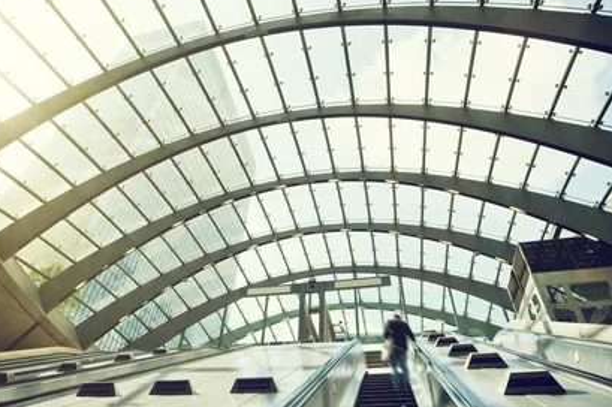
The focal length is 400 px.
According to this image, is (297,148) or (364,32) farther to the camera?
(297,148)

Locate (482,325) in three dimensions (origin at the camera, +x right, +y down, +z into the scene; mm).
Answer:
(13668, 9455, 31601)

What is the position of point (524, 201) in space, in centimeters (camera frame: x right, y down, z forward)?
(1101, -12, 2060)

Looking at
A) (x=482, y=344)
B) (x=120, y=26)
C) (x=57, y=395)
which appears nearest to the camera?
(x=57, y=395)

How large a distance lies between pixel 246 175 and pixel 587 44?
1831 centimetres

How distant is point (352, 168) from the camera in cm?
2500

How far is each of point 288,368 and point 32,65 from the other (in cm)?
1491

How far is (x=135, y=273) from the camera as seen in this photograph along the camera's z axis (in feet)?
88.3

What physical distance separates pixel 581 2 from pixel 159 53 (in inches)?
617

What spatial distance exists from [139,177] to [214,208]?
19.1ft

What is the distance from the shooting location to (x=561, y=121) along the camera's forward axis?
1676 centimetres

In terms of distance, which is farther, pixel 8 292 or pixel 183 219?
pixel 183 219

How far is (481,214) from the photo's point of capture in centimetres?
2445

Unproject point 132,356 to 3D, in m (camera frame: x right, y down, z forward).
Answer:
(-5.18, 4.56, 11.89)

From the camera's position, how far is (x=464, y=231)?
26052 mm

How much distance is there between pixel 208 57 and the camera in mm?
18639

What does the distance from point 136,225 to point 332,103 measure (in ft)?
44.4

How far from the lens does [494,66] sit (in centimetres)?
1689

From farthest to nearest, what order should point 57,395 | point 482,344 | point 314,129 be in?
point 314,129
point 482,344
point 57,395

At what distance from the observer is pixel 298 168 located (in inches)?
1002

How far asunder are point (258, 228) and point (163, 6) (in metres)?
17.7

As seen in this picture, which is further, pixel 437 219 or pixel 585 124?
pixel 437 219

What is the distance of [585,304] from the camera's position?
55.4 feet
